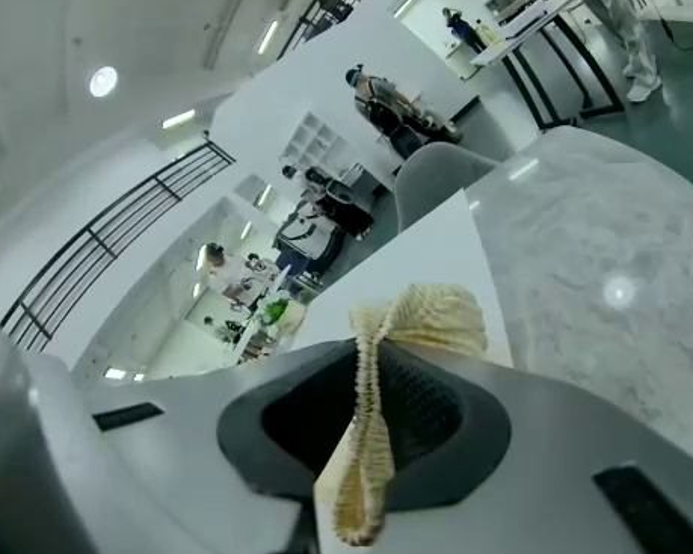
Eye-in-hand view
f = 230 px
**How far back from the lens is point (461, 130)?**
roughly 246.9 centimeters

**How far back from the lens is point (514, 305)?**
roughly 23.0 centimeters

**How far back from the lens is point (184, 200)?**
roughly 351.8 centimeters

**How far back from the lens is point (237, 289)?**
roughly 262.1 centimeters

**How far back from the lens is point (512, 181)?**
roughly 30.7 centimeters

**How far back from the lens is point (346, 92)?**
roughly 279.5 centimeters

